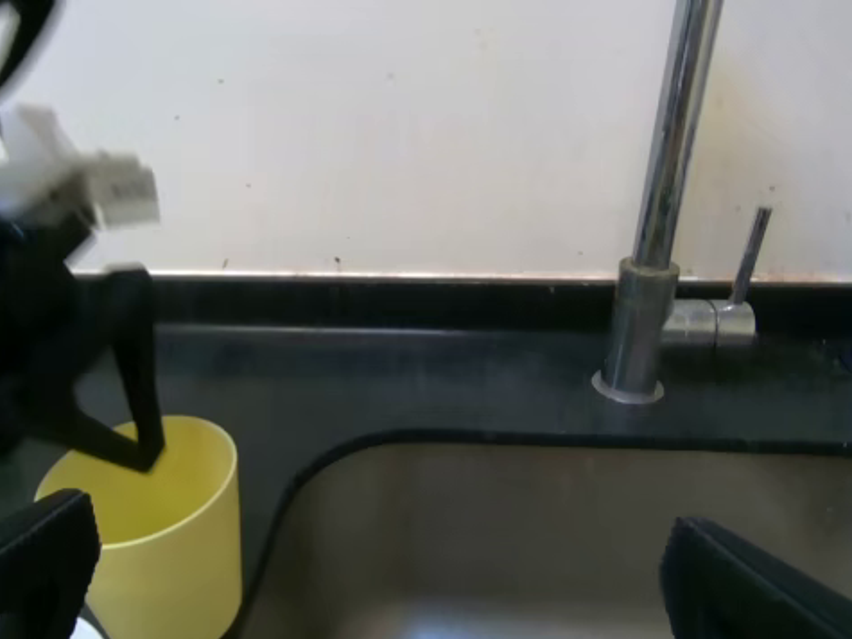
- Which way should the tap slide to get closer to the centre of the photo, left or right?
- left
- A cursor meant for the yellow cup was placed on the tap by mistake. Which direction, as seen in this photo, corrects it: left or right?
- left
- Would the lens need a shorter focus distance for the tap than for the yellow cup?
- no
- If the yellow cup were pushed sideways toward the image's nearest edge, would it go left or right?
- left
- Imagine walking toward the camera from a point far beyond both objects along its line of sight. Which would you reach second, the tap or the yellow cup?
- the yellow cup
